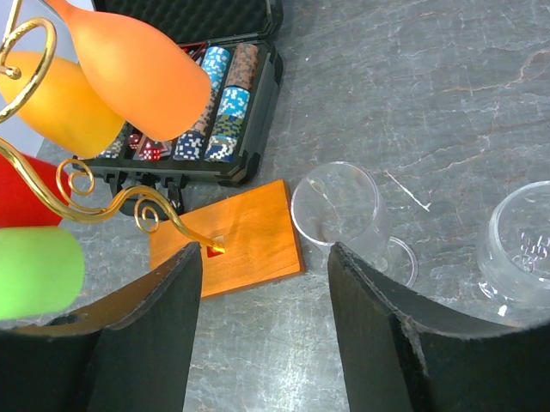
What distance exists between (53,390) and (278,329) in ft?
1.293

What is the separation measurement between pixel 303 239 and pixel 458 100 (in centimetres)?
24.0

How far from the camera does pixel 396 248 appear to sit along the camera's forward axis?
0.402 meters

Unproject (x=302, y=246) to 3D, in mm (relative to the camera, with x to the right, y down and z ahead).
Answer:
(33, 49, 447)

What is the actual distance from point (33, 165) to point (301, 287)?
30.7 centimetres

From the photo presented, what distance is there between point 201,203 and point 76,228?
256 millimetres

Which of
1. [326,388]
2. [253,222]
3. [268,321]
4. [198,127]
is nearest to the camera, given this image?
[326,388]

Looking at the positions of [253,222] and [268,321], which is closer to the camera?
[268,321]

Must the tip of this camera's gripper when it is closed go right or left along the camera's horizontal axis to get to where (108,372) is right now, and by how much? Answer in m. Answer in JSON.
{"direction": "left", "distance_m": 0.024}

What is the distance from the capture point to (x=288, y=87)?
1.769 ft

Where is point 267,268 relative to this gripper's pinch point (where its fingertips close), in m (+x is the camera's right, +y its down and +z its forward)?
(-0.005, 0.056, 0.285)

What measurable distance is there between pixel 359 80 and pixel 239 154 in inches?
7.42

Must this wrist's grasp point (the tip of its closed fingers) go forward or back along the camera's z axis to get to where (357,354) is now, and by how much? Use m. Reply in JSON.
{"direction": "back", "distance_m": 0.048}

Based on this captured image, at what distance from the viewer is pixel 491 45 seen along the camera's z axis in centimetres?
43.6

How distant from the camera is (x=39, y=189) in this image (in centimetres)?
26.5

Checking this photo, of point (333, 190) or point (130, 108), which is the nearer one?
point (333, 190)

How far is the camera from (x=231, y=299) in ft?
1.519

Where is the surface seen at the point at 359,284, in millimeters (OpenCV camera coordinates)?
(22, 21, 99)

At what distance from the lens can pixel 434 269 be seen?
1.250 feet

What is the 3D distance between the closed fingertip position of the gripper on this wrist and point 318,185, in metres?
0.099

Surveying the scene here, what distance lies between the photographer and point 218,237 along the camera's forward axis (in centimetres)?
47.8

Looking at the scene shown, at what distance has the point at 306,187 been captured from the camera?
0.237 meters

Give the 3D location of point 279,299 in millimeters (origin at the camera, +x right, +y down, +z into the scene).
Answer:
(6, 111, 437)

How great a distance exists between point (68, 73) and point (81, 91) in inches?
0.74

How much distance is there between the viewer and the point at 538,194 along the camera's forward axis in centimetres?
21.3

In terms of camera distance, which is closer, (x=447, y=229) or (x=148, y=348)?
(x=148, y=348)

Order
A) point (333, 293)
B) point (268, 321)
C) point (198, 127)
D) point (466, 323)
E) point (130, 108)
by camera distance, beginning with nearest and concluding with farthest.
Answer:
point (466, 323)
point (333, 293)
point (130, 108)
point (268, 321)
point (198, 127)
